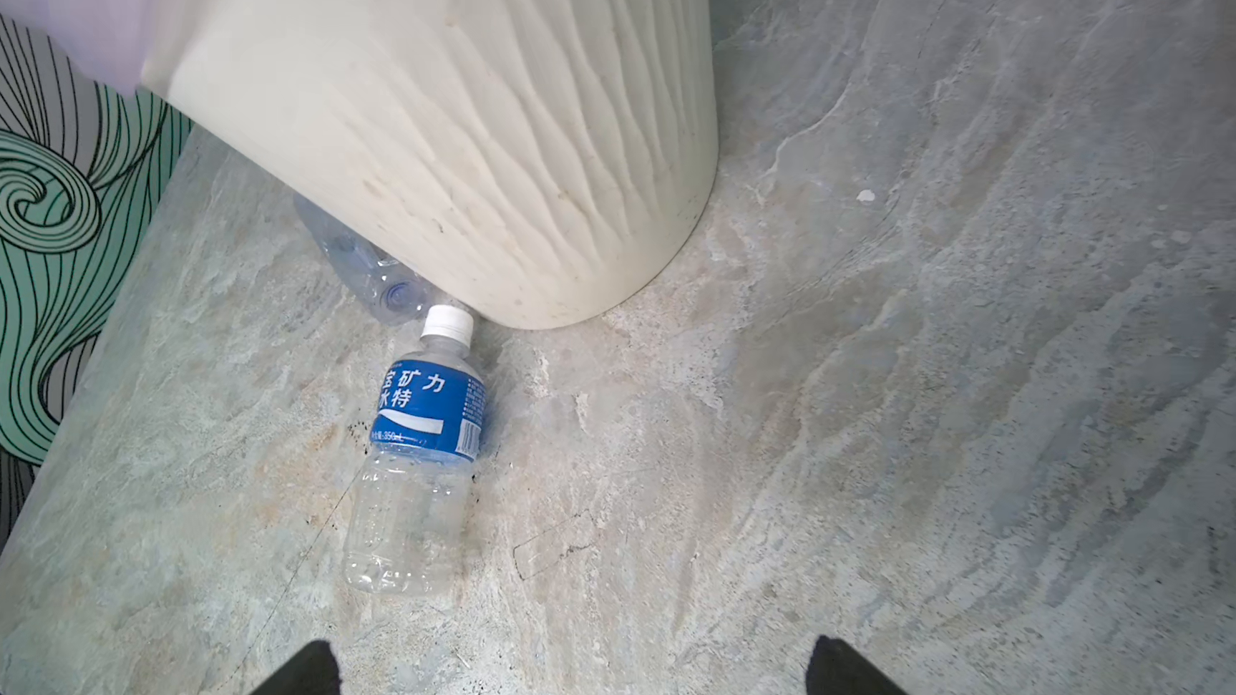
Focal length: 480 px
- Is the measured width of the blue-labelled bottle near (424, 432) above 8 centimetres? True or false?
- False
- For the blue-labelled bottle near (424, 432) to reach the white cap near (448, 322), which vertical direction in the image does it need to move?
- Up
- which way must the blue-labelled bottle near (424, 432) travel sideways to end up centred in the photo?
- Right
